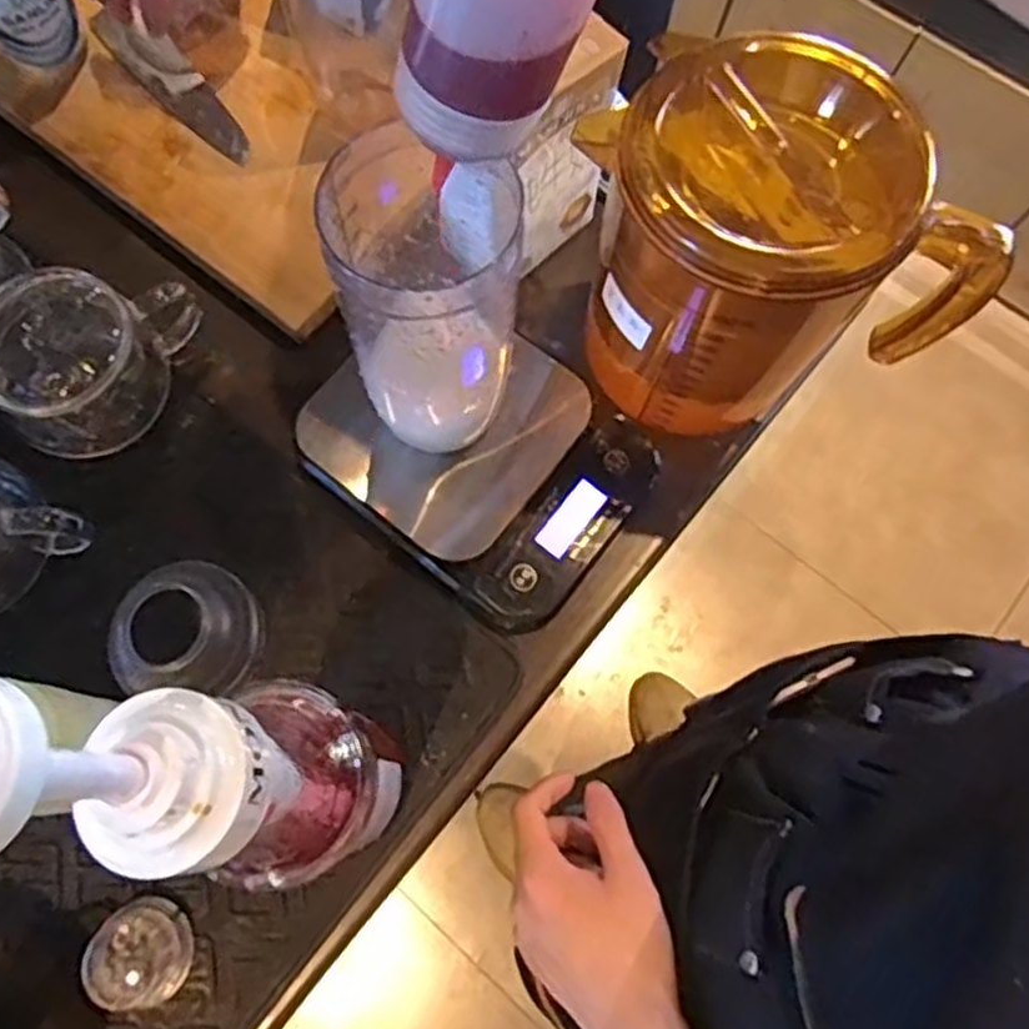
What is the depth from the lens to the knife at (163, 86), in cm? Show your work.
Opposite edges: (101, 10), (249, 158)
Physical span across the view ≈ 15.6 cm
Apparent span = sqrt((249 - 101)^2 + (158 - 10)^2) = 209 px
Focal length ≈ 870 px
Distance from the camera = focal length * physical span / apparent span = 870 * 15.6 / 209 = 64.9 cm
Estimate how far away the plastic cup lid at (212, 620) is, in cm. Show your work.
Opposite edges: (108, 628), (265, 628)
Physical span across the view ≈ 9.3 cm
Apparent span = 265 - 108 = 157 px
Distance from the camera = focal length * physical span / apparent span = 870 * 9.3 / 157 = 51.5 cm
